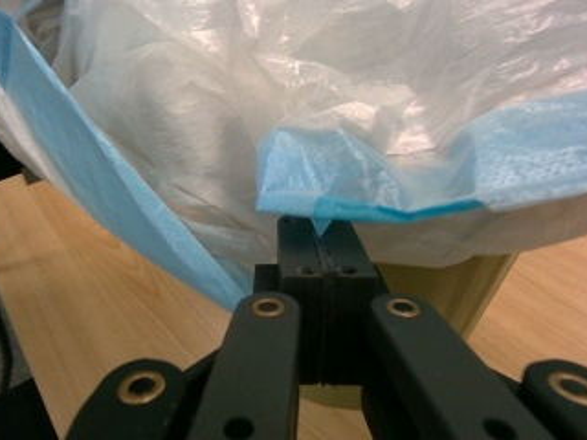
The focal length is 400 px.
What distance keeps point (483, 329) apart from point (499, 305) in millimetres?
29

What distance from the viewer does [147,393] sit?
5.4 centimetres

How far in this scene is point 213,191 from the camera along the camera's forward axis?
12.5 centimetres

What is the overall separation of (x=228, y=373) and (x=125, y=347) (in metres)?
0.259

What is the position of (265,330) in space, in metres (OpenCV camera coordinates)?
(-0.005, 0.018, 0.063)

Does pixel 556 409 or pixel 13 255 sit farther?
pixel 13 255

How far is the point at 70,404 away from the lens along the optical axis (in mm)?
246

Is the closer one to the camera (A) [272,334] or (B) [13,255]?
(A) [272,334]

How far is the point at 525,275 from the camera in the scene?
12.65 inches

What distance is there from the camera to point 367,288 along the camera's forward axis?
0.077 m

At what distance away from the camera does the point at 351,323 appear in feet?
0.257

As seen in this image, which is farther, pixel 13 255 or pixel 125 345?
pixel 13 255

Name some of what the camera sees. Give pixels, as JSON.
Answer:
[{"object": "bag", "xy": [347, 184]}]

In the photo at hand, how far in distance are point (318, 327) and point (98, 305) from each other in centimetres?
28.4

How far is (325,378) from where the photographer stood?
0.268 feet

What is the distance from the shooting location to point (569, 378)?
0.056 meters

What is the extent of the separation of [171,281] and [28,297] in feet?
0.389

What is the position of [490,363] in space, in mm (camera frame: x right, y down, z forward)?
(127, 93, 263)
